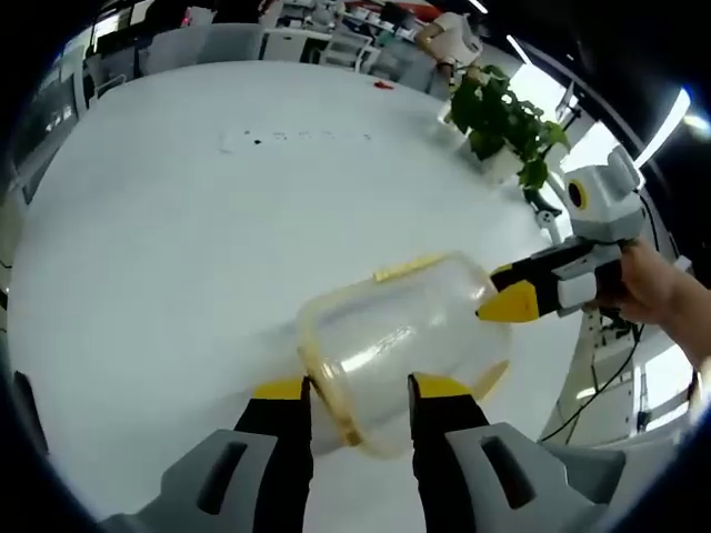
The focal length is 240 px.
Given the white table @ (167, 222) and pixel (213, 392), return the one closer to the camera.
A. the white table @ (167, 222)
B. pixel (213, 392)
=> B
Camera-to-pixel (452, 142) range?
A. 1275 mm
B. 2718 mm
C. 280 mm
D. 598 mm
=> D
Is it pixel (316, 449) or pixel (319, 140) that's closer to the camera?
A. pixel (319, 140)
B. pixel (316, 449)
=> B
